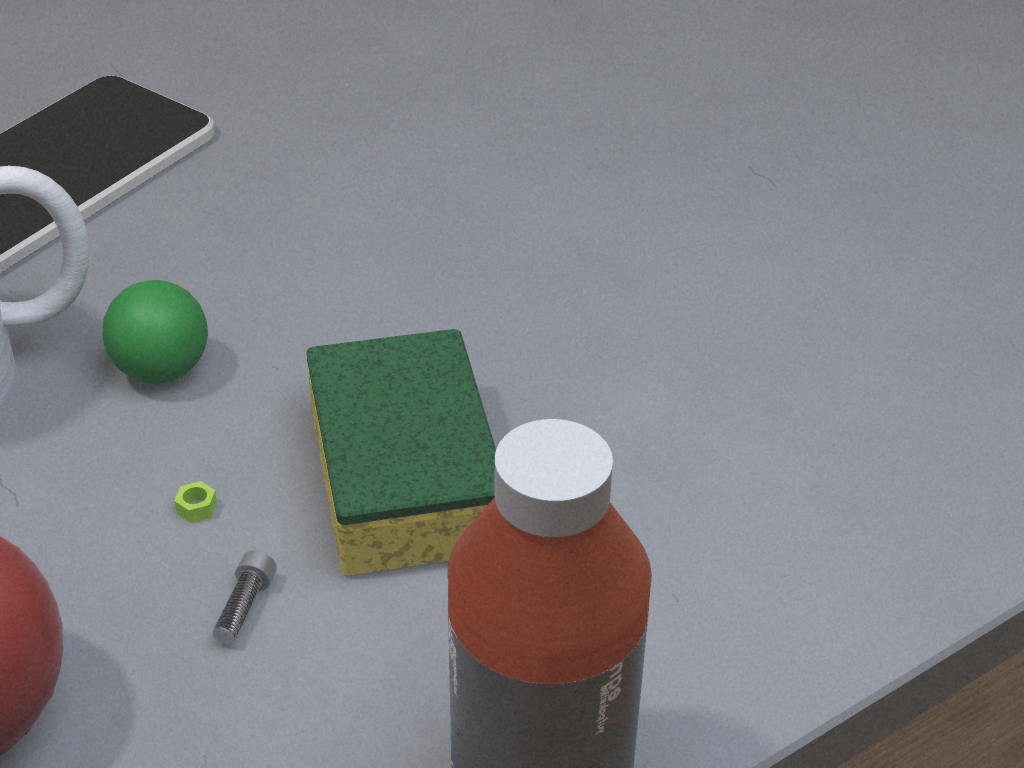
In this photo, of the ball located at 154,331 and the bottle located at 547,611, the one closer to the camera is the bottle.
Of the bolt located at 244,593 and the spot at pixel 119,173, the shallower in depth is the bolt located at 244,593.
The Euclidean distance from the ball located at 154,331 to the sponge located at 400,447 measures 113mm.
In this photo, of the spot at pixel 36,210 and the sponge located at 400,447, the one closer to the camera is the sponge located at 400,447.
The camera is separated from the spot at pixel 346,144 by 785mm.
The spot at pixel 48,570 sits 582mm from the camera.
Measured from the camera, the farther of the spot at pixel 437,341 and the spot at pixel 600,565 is the spot at pixel 437,341.
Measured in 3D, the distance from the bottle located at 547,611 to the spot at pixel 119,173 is 398mm.
